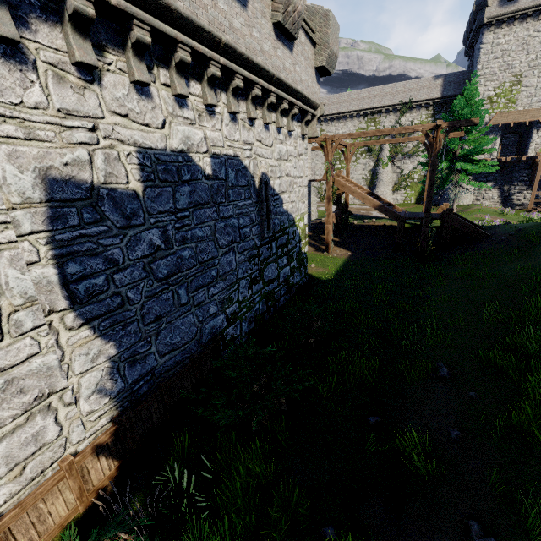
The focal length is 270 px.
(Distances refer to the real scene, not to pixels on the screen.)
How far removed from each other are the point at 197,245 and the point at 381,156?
4165 cm

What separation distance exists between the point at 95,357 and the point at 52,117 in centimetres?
393

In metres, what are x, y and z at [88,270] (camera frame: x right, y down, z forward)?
(-3.12, -0.01, 4.63)

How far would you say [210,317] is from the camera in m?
7.71

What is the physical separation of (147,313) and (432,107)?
45402 millimetres

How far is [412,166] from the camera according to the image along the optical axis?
39.5 m

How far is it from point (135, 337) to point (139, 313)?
511mm

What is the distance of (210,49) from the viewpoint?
611 cm

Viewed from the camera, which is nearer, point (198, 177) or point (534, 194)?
point (198, 177)

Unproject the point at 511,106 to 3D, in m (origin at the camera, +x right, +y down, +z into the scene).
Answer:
(27.56, -18.78, 30.89)

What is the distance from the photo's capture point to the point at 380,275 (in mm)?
14812

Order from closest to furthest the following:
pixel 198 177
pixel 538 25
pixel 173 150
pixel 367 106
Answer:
pixel 173 150 → pixel 198 177 → pixel 538 25 → pixel 367 106

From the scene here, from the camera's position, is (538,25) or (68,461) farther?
(538,25)

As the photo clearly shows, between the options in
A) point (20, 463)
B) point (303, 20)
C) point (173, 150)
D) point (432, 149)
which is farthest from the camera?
point (432, 149)

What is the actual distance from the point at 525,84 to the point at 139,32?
1688 inches

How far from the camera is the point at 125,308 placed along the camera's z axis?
533cm

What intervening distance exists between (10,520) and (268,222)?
892 centimetres

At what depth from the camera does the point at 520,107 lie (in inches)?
1206

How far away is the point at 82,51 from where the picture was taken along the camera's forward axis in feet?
13.3

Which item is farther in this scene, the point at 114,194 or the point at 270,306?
the point at 270,306

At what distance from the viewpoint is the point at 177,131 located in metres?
5.98

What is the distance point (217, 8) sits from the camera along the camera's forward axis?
598 cm

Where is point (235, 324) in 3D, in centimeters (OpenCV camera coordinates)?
(-116, 177, 892)
